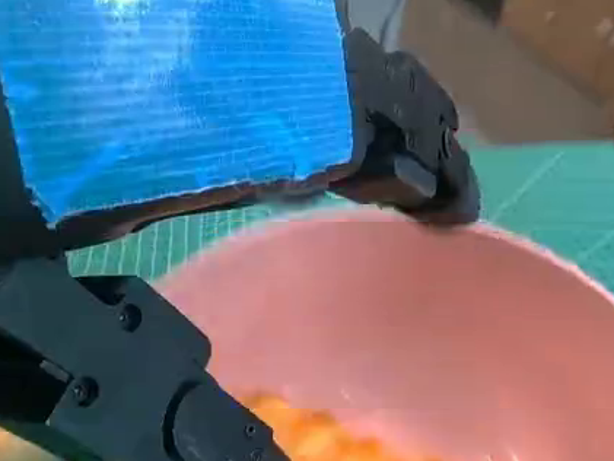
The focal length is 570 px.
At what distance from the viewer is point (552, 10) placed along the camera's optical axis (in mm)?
2226

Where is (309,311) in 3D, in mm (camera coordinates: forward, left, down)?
(251, -2, 36)

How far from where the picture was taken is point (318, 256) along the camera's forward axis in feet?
0.80

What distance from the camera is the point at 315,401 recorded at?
9.97 inches

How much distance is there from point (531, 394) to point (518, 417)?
1.2 cm

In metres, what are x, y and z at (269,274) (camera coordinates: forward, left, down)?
(0.235, 0.015, 0.018)

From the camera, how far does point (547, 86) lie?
2.12 meters

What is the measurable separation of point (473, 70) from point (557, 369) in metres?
2.17

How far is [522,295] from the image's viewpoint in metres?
0.24

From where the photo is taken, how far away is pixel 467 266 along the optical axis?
0.24 metres

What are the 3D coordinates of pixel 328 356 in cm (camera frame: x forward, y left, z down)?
(25.8, -1.0, 5.8)

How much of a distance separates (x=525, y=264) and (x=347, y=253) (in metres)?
0.08

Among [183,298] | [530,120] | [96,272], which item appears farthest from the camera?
[530,120]

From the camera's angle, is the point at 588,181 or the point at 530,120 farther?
the point at 530,120

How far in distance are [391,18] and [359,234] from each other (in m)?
0.83

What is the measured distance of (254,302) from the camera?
23.5 cm

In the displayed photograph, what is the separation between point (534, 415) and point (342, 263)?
0.11 m

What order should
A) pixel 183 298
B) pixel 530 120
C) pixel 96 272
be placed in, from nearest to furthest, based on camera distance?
pixel 183 298 < pixel 96 272 < pixel 530 120

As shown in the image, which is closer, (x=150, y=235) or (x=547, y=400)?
(x=547, y=400)

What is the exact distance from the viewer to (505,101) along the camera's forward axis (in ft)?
6.62

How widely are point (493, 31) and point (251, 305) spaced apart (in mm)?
2656

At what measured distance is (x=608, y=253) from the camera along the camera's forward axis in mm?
378

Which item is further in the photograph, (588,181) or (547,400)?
(588,181)
